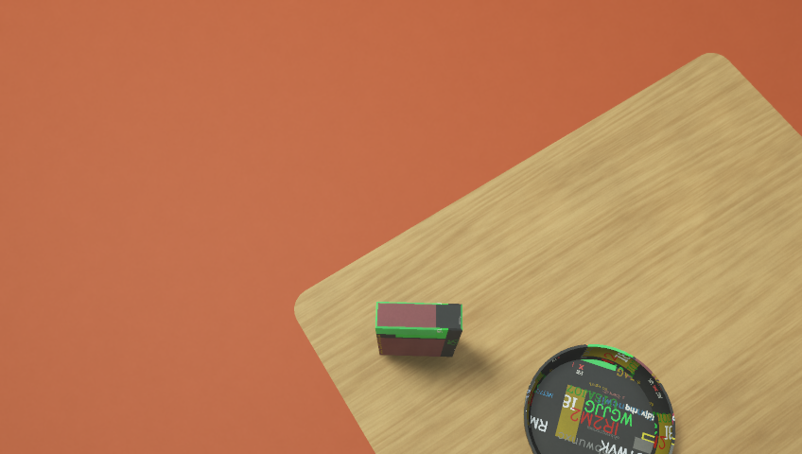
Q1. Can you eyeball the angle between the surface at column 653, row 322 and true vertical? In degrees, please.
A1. 90°

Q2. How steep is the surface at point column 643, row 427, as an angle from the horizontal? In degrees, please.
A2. 0°

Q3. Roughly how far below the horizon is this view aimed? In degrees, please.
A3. 69°

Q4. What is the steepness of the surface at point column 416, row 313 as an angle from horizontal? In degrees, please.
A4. 0°

